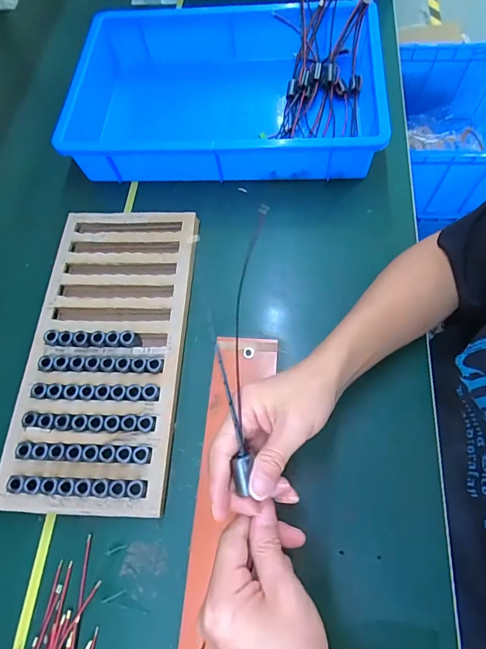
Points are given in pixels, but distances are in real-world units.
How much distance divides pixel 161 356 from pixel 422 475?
1.025ft

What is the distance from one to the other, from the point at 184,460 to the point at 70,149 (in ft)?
1.334

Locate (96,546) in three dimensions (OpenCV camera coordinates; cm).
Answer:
(-14.5, 22.1, 40.4)

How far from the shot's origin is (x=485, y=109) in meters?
1.125

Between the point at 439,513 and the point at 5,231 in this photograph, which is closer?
the point at 439,513

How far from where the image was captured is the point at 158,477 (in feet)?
1.331

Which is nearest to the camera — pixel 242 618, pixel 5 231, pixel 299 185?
pixel 242 618

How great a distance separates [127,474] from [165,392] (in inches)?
3.48

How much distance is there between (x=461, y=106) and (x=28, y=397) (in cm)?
136.3

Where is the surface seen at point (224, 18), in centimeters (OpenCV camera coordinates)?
(-2.7, -45.7, 58.0)

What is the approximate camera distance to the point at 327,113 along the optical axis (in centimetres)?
59.9

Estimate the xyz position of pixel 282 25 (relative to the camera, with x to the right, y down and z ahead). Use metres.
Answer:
(0.060, -0.445, 0.578)

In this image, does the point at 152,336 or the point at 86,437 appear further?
the point at 152,336

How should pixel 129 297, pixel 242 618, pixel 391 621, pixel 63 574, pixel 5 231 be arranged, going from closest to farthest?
pixel 242 618, pixel 391 621, pixel 63 574, pixel 129 297, pixel 5 231

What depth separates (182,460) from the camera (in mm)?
425

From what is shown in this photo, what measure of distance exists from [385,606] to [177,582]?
195mm

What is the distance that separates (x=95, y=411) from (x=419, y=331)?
0.355 metres

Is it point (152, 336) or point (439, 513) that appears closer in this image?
point (439, 513)

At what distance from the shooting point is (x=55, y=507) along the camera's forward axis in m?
0.403

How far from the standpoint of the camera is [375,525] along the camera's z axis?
1.326ft

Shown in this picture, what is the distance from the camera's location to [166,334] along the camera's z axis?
0.468 metres

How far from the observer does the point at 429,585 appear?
365 millimetres

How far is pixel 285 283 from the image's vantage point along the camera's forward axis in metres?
0.494
